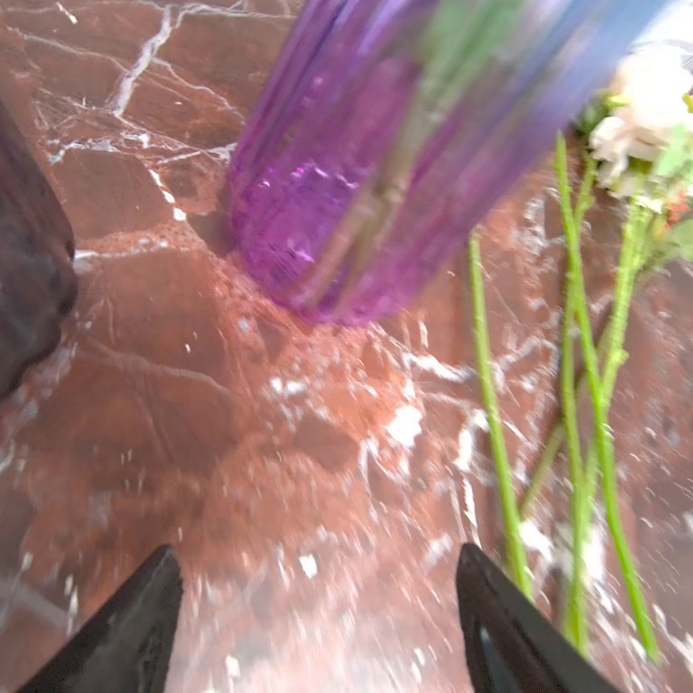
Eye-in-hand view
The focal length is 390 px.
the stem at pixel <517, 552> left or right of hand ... right
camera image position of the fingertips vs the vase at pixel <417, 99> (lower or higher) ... lower
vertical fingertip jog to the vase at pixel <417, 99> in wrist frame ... 96 millimetres up
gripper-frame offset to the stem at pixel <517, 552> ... 105 millimetres right / 91 millimetres down / 71 millimetres forward
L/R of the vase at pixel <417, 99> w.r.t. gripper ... right
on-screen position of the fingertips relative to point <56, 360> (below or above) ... below
